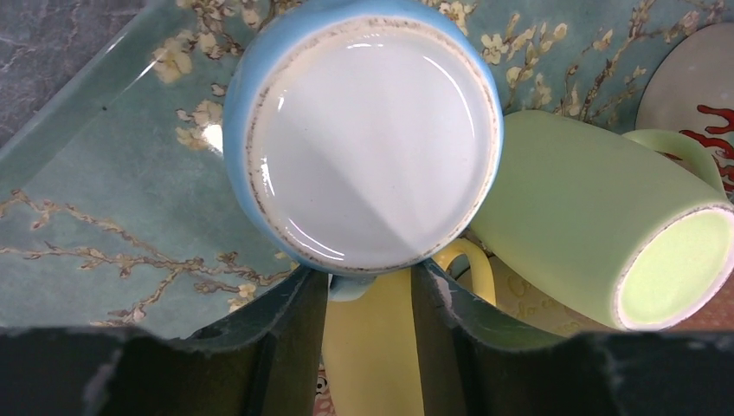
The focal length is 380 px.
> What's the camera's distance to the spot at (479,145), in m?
Estimated at 0.107 metres.
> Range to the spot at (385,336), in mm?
I'd estimate 179 millimetres.
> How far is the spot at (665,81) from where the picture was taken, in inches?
Around 8.3 inches.
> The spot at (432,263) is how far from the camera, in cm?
Maybe 12.2 centimetres.
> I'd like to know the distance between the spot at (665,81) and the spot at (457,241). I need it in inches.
Estimated: 6.0 inches.
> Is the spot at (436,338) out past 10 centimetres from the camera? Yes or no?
no
